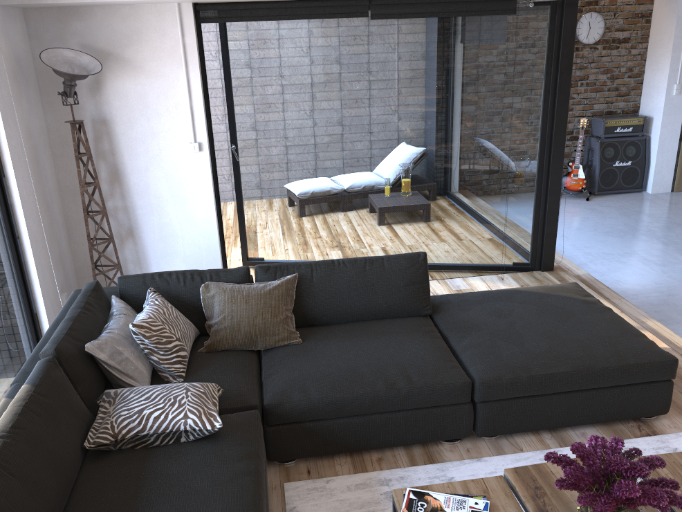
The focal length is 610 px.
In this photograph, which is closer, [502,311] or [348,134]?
[502,311]

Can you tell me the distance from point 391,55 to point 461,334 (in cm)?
234

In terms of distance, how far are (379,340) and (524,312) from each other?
2.80ft

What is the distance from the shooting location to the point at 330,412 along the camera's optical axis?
272 cm

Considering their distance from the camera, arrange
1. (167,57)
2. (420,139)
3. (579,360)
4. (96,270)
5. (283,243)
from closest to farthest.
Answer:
(579,360) → (167,57) → (96,270) → (420,139) → (283,243)

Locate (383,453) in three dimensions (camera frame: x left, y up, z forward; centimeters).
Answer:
(-20, -92, 285)

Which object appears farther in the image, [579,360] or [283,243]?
[283,243]

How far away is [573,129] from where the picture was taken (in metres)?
7.80

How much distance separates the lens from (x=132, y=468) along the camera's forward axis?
7.37ft

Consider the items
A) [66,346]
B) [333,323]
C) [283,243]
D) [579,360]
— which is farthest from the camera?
[283,243]

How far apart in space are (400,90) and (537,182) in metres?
1.25

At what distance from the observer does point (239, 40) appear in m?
4.68

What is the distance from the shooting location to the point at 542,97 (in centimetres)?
449

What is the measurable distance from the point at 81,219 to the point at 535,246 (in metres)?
3.37

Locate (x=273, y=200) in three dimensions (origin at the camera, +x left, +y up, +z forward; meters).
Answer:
(0.56, 0.46, 5.08)

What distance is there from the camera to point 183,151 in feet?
13.4

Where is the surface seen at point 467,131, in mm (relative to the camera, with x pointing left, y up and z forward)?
(-955, 945, 4658)

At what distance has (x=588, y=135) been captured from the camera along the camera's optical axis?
7.79m

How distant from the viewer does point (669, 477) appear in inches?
83.9

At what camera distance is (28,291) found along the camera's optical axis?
138 inches

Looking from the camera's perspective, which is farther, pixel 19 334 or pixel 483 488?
pixel 19 334

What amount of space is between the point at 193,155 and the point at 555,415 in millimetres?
2732

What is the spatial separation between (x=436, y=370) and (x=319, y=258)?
2.49 metres
